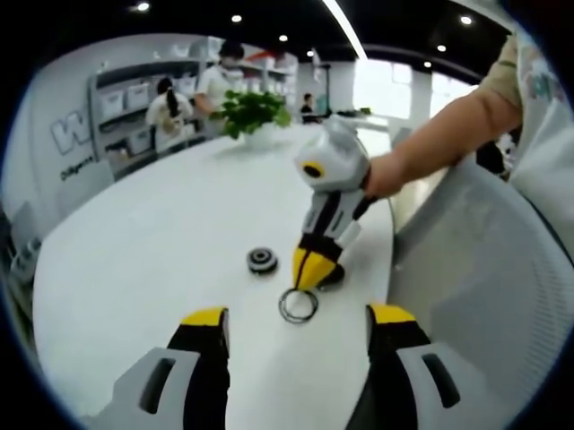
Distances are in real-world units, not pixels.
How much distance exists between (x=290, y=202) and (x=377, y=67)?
17.122ft

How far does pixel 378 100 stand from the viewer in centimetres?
372.5

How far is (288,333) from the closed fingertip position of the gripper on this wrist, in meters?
0.10

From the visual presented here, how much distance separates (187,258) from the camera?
27.8cm

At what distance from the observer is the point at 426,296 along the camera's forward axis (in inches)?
8.02

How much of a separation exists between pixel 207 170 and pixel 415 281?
69.4cm

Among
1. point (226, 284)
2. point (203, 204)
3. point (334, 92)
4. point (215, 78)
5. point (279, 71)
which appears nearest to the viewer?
point (226, 284)

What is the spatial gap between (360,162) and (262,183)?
35.5cm

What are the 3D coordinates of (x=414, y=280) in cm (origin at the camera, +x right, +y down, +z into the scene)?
(18.8, 9.3, 24.0)

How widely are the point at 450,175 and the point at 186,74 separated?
10.025 feet

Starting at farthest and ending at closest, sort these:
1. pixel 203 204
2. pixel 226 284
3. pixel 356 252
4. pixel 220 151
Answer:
pixel 220 151, pixel 203 204, pixel 356 252, pixel 226 284

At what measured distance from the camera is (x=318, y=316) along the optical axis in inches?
7.95

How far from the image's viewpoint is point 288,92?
3591mm

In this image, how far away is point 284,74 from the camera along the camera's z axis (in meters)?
3.29

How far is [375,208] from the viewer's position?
398 mm

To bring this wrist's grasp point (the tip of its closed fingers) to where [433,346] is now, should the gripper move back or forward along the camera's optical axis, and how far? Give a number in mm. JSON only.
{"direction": "back", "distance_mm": 66}

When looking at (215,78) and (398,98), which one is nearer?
(215,78)

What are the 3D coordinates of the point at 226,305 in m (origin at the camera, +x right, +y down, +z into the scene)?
(-0.084, 0.107, 0.213)

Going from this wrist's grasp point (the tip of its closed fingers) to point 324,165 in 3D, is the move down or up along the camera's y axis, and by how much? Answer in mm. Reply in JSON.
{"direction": "up", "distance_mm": 117}

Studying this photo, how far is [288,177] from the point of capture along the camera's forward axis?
539 millimetres

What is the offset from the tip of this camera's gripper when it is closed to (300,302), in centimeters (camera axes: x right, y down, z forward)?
(0.5, 4.2, 10.4)

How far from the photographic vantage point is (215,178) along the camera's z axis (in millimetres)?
559

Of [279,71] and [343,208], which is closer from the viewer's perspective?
[343,208]

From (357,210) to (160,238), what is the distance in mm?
360

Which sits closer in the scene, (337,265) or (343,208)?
(343,208)

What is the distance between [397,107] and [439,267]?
198.69 inches

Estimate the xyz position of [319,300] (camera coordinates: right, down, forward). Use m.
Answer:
(0.033, 0.100, 0.221)
